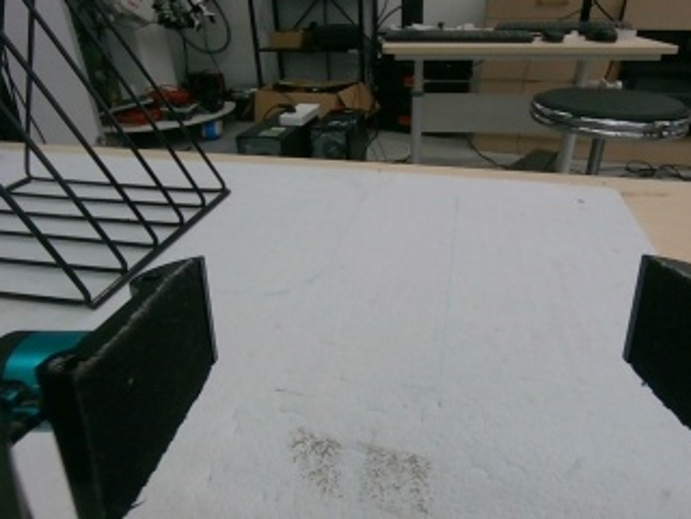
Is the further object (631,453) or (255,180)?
(255,180)

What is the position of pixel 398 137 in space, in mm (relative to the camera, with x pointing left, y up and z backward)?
(-320, 733, -2807)

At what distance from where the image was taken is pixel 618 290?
0.25m

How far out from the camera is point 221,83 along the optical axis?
10.359 ft

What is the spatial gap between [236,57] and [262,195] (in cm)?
321.5

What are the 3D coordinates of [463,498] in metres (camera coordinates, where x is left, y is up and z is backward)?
(-0.039, -0.078, -0.151)

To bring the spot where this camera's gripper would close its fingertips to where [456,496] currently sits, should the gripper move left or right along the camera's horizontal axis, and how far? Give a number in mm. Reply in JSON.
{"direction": "right", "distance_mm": 22}

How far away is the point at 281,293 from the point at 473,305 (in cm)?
10.3

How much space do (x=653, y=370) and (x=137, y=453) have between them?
0.09 m

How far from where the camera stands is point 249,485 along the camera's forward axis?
6.32 inches

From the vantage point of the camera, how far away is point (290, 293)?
259 mm

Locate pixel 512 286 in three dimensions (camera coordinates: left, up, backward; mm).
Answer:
(-93, -15, -255)

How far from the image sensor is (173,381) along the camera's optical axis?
0.08m

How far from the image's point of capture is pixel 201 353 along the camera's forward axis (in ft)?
0.30

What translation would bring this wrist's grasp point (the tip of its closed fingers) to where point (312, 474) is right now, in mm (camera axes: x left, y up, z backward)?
(26, -68, -51)

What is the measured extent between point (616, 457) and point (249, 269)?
20.6 centimetres

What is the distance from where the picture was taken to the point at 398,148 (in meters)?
2.64

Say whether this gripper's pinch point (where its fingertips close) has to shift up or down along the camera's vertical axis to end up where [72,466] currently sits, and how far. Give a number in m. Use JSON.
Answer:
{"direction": "down", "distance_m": 0.019}

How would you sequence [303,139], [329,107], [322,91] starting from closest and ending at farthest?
[303,139] < [329,107] < [322,91]

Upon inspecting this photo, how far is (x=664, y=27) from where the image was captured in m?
1.93

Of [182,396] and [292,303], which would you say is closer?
[182,396]

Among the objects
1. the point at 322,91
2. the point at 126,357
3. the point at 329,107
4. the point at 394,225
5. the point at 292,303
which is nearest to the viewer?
the point at 126,357

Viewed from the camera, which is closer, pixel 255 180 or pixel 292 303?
pixel 292 303

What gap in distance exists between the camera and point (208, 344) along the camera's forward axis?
0.10 m

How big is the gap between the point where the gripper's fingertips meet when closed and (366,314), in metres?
0.13

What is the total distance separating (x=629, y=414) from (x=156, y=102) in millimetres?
3055

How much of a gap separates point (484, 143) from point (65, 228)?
98.05 inches
